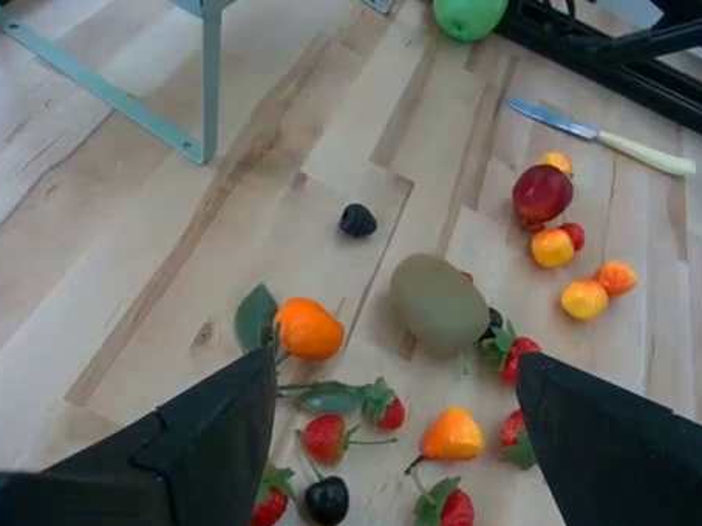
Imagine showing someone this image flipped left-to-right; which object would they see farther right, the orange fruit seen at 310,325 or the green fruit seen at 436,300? The orange fruit.
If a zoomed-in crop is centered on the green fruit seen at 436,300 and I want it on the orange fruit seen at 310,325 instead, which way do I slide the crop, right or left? Left.
